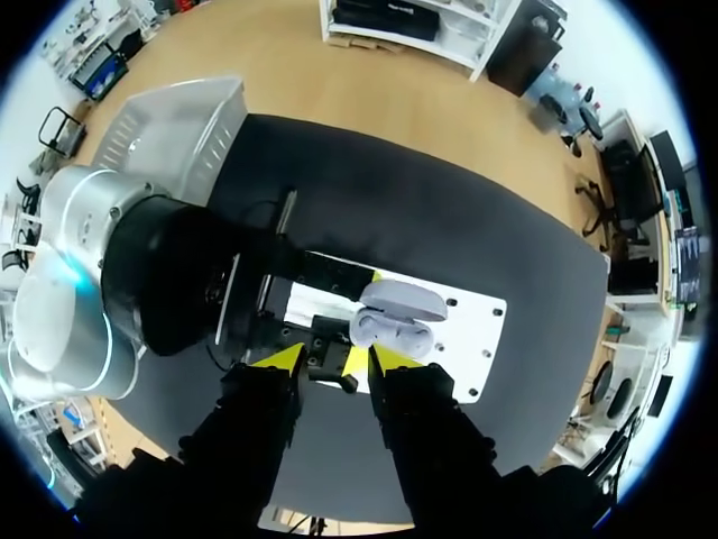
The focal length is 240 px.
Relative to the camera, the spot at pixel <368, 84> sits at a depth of 115.6 cm.
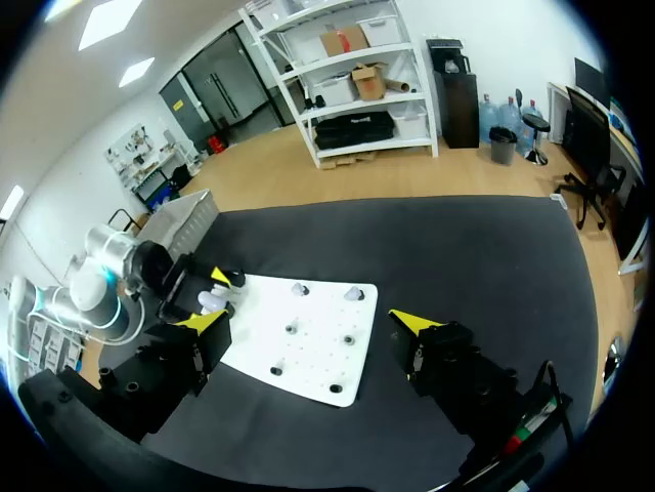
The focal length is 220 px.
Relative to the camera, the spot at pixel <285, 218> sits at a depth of 45.3 cm.
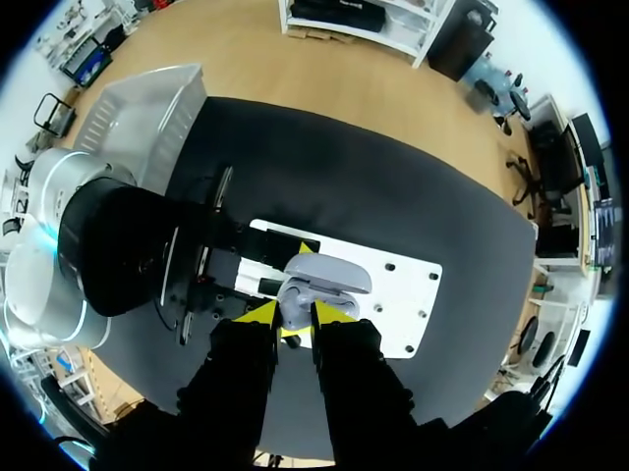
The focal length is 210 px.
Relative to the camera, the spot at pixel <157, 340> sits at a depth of 25.8 cm.
